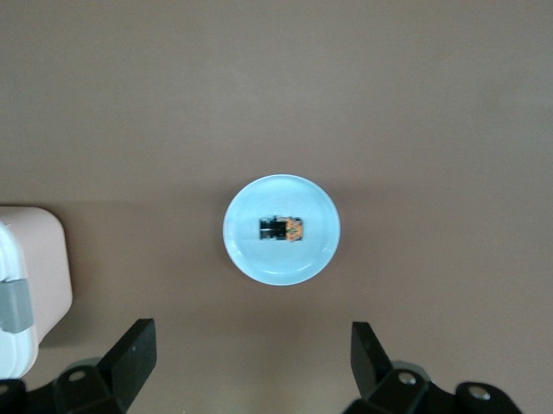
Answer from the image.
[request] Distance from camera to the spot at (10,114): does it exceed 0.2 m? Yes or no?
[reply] Yes.
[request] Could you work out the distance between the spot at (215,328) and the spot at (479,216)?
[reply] 0.492 m.
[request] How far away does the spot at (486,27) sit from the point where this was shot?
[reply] 0.497 m.
